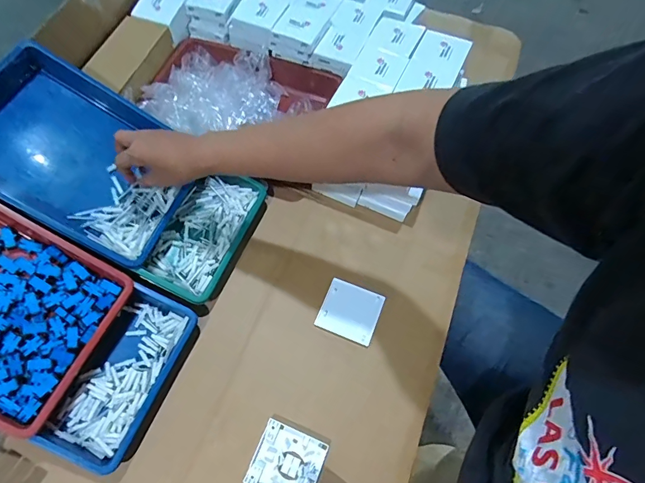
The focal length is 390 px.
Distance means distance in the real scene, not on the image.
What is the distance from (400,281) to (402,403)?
0.191 metres

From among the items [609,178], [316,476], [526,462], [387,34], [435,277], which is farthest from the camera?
[387,34]

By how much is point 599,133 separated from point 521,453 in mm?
266

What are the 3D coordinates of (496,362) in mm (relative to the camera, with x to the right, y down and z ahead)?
(242, 174, 567)

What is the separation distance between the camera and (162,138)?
0.509 metres

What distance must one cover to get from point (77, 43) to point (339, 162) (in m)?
0.603

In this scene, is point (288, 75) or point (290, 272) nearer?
point (290, 272)

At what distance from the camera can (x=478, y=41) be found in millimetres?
899

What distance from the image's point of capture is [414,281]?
0.647 meters

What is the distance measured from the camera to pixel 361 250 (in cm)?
66.1

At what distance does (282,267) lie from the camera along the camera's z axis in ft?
2.038

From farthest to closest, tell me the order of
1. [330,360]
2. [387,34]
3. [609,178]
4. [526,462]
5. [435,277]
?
1. [387,34]
2. [435,277]
3. [330,360]
4. [526,462]
5. [609,178]

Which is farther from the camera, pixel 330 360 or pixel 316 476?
pixel 330 360

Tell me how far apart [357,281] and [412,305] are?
0.300 feet

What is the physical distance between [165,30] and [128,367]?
61.2 cm

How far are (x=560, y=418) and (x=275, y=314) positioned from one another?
1.221ft

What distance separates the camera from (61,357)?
461 millimetres

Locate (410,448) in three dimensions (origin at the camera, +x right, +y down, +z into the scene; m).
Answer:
(0.117, 0.280, 0.514)

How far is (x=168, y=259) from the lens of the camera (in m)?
0.587

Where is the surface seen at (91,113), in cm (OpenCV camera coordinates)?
(-37.1, -20.4, 59.7)

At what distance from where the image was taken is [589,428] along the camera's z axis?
26.6 cm

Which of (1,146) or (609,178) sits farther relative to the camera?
(1,146)

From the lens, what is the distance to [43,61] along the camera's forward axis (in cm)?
57.2
